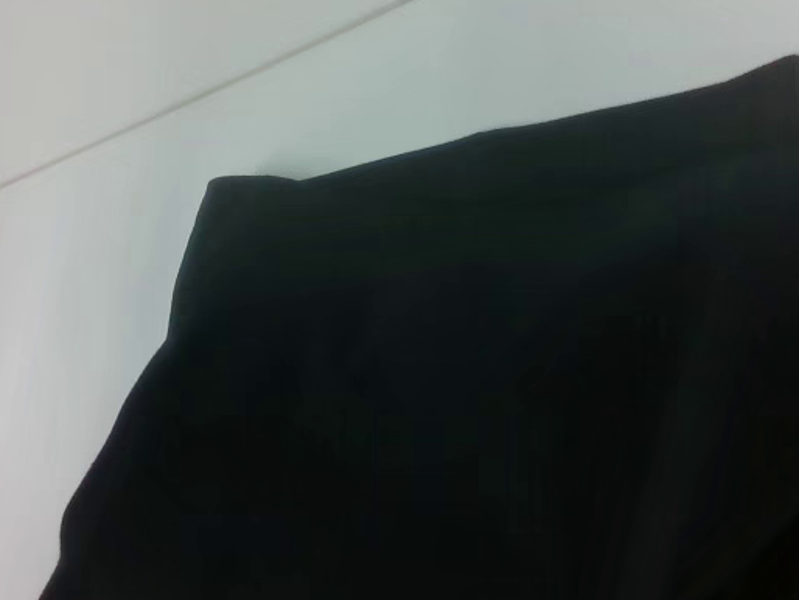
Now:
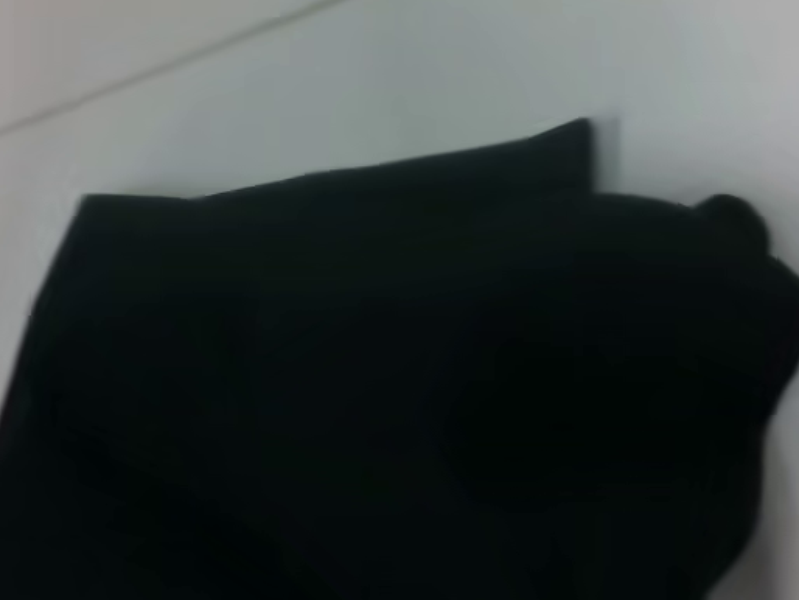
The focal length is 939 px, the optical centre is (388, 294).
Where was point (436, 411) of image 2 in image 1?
[635, 371]
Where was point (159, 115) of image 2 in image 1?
[316, 89]
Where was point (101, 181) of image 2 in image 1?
[259, 157]
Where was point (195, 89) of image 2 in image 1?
[353, 60]
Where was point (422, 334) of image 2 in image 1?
[617, 291]
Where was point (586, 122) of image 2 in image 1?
[797, 59]
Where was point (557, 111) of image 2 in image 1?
[761, 49]
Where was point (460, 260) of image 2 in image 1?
[659, 210]
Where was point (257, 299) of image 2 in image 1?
[430, 262]
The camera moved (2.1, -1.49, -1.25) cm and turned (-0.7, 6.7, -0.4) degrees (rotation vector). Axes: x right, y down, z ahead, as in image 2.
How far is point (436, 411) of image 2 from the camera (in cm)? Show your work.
Same point in image 1: (635, 371)
Lens distortion: small
Without the rotation = (635, 371) rotated by (0.7, -6.7, 0.4) degrees = (520, 359)
Shift in x = 520 - 436 = 84 px
Pixels from centre = 520 - 388 = 132 px
Depth = (focal length * move right - pixels from centre * move ahead) / shift = (939 * 2.1 - 132 * (-1.25)) / 84 = (1971.9 - (-165)) / 84 = 2136.9 / 84 = 25.4 cm
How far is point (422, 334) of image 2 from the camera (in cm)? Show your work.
Same point in image 1: (617, 291)
Lens distortion: small
Without the rotation = (617, 291) rotated by (0.7, -6.7, 0.4) degrees = (503, 281)
Shift in x = 503 - 422 = 81 px
Pixels from centre = 503 - 388 = 115 px
Depth = (focal length * move right - pixels from centre * move ahead) / shift = (939 * 2.1 - 115 * (-1.25)) / 81 = (1971.9 - (-143.75)) / 81 = 2115.65 / 81 = 26.1 cm
